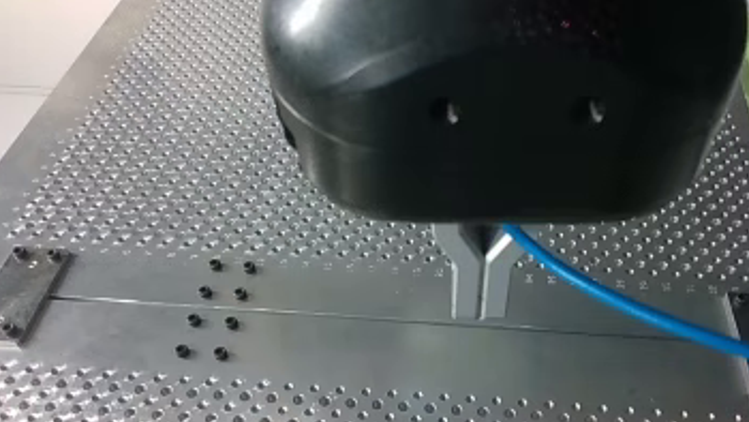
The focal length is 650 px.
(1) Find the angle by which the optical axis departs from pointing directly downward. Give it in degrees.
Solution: roughly 46 degrees
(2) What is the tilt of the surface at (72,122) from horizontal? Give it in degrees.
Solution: roughly 0 degrees
